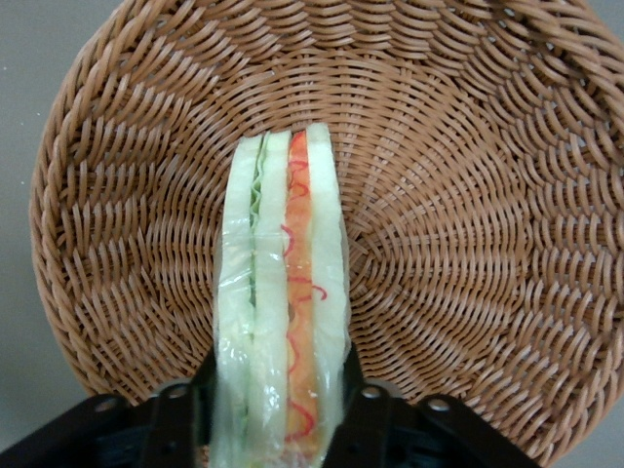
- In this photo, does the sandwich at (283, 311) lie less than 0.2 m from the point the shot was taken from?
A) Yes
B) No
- A)
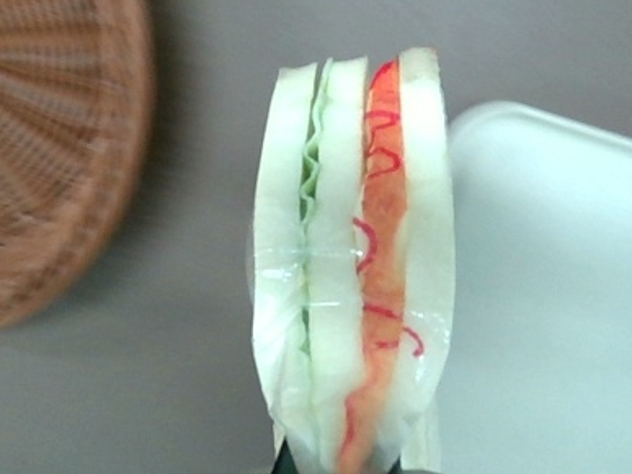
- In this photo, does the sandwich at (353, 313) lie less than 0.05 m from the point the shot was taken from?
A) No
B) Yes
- A)
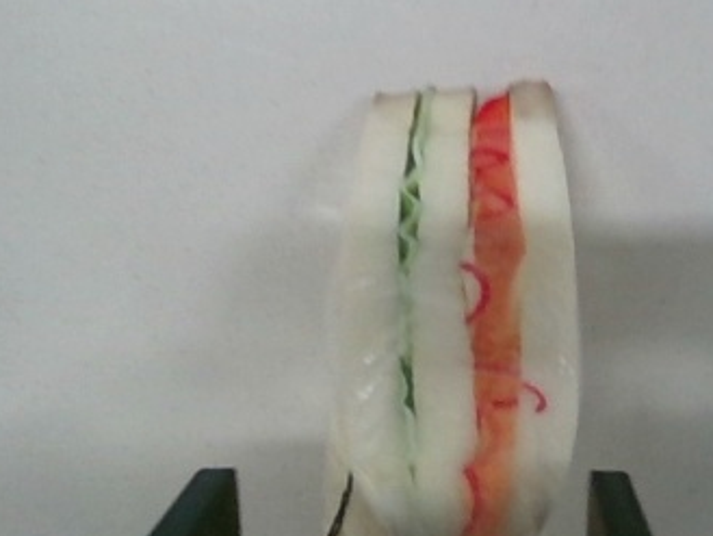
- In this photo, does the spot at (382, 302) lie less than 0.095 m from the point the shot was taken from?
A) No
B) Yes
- A)
